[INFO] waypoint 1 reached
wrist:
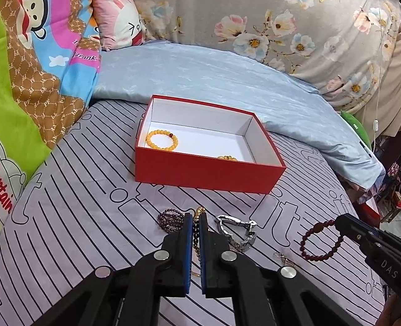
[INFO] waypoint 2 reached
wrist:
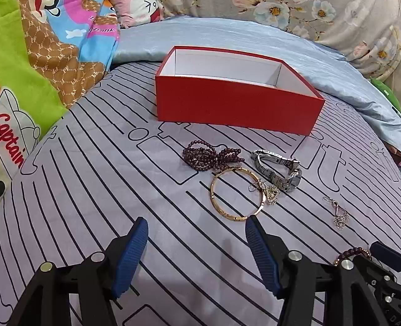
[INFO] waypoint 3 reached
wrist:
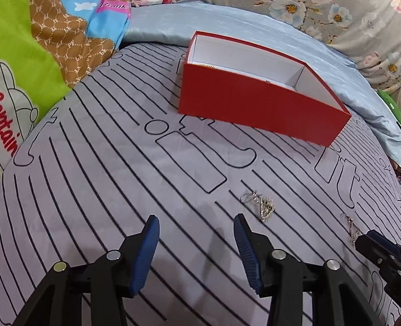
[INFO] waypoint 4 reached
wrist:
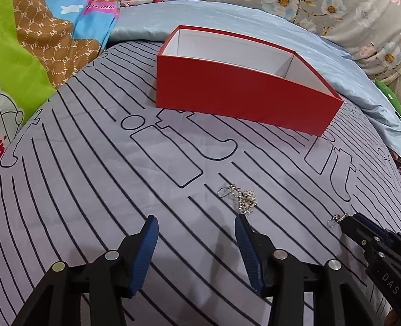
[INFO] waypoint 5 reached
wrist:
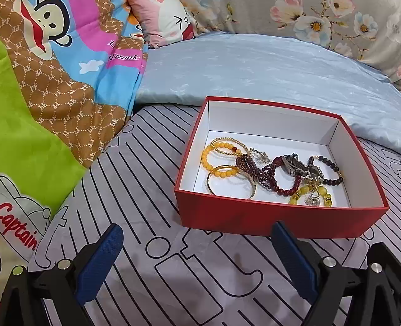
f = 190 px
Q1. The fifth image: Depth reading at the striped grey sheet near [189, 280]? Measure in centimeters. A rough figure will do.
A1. 16

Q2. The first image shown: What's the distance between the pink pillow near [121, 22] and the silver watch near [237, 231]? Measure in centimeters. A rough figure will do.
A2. 98

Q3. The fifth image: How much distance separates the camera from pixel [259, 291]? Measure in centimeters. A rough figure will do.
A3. 14

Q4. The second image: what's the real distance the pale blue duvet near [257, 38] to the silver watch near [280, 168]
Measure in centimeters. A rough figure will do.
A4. 72

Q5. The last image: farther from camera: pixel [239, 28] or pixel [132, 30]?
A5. pixel [239, 28]

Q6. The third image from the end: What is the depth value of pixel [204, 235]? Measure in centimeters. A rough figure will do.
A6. 14

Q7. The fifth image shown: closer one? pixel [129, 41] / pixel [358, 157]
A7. pixel [358, 157]

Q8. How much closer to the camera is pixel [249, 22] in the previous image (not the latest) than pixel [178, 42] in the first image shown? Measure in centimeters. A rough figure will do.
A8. 43

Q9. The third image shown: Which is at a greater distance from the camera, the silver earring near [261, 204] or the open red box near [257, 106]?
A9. open red box

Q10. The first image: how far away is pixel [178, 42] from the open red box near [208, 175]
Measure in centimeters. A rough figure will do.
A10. 108

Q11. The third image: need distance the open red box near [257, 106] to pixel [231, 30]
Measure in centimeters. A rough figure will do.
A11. 40

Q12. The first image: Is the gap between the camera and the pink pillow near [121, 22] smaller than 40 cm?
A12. no

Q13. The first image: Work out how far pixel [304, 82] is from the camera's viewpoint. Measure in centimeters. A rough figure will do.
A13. 109

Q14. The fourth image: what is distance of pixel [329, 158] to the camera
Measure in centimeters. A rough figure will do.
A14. 21

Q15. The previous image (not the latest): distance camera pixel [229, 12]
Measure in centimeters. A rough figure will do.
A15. 67

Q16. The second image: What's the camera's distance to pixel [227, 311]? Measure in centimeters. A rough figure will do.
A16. 11

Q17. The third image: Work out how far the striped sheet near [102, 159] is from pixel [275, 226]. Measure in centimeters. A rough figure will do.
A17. 17

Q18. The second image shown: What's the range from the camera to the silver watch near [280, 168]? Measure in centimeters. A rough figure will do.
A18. 21

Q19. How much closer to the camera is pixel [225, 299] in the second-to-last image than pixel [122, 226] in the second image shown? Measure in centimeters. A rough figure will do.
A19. 4

